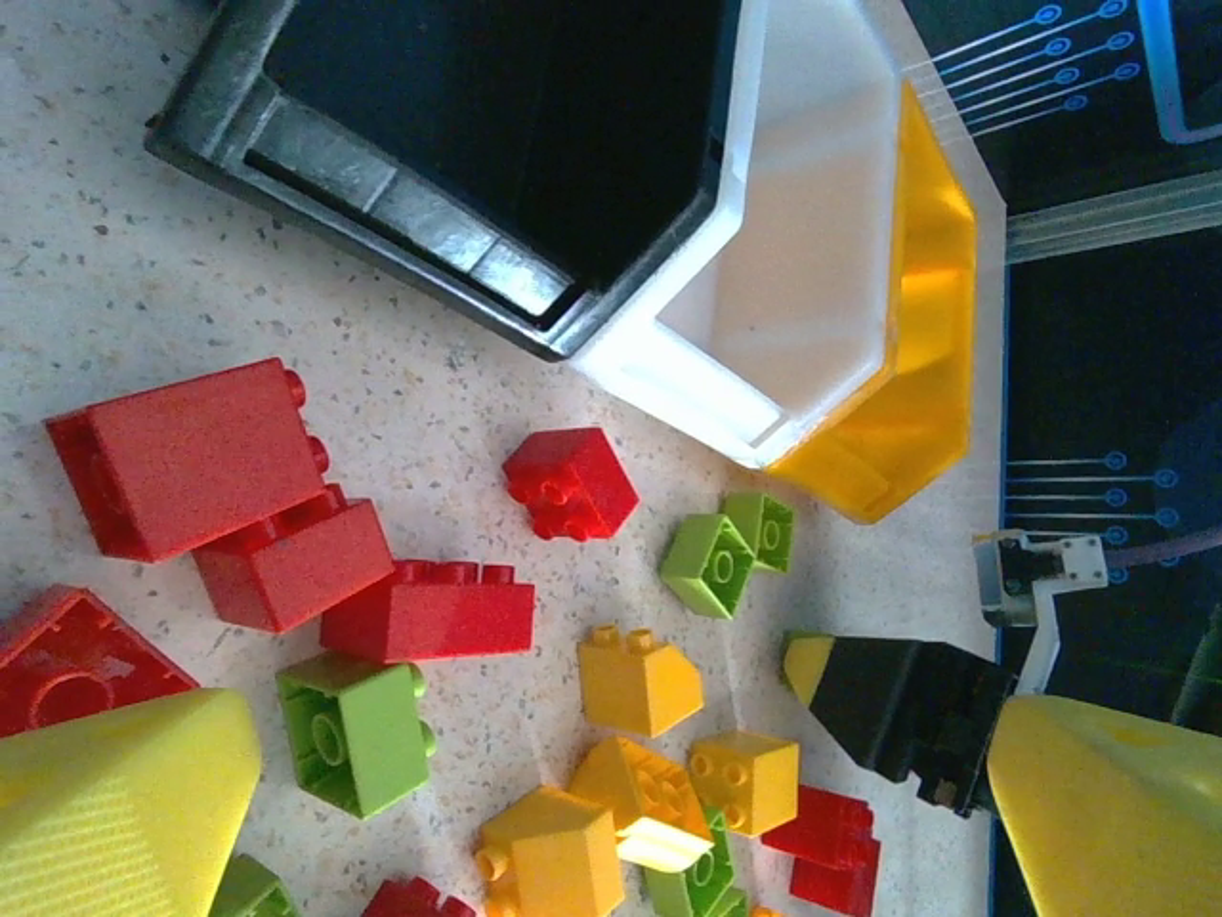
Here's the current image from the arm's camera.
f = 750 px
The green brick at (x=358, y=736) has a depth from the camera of 170 mm.
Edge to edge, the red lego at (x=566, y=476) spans 34 mm.
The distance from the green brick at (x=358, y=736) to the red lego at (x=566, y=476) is 94 mm.
